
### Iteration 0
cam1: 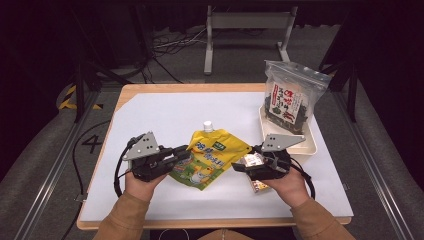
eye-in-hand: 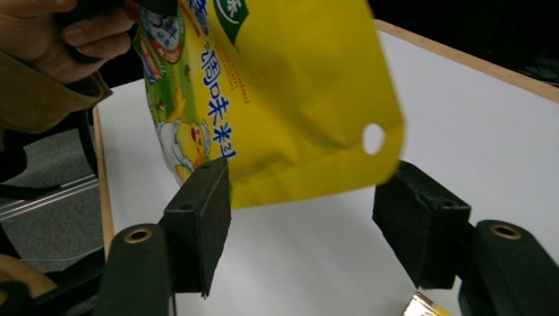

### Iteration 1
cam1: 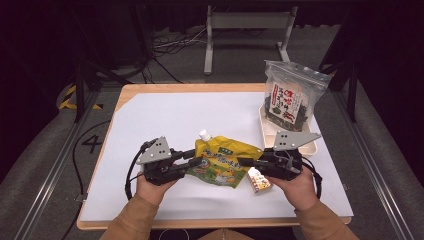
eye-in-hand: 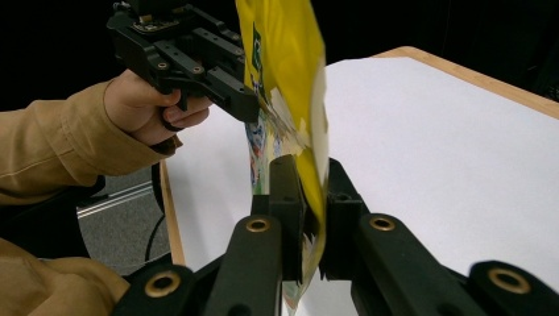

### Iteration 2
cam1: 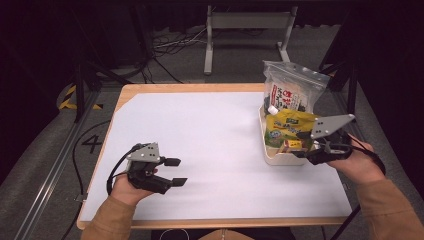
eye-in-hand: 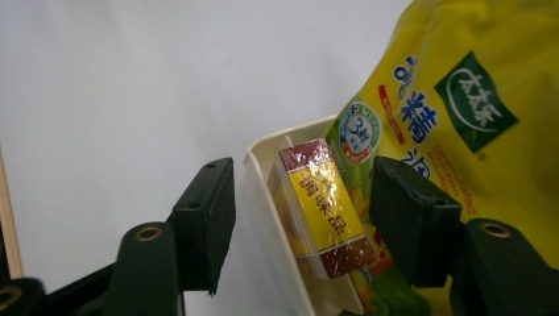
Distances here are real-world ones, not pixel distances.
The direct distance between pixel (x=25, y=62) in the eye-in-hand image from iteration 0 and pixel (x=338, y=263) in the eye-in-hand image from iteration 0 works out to 28.1 centimeters.
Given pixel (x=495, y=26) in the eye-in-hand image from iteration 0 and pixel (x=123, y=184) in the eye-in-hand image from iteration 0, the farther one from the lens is pixel (x=495, y=26) in the eye-in-hand image from iteration 0.
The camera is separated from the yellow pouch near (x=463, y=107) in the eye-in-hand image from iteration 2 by 10.0 centimeters.
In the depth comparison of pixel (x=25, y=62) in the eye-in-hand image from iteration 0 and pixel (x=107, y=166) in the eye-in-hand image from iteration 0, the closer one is pixel (x=25, y=62) in the eye-in-hand image from iteration 0.
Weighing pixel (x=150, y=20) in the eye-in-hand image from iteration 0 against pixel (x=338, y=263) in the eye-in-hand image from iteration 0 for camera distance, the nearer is pixel (x=150, y=20) in the eye-in-hand image from iteration 0.
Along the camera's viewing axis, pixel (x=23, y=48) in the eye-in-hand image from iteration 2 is 24.6 centimeters out.
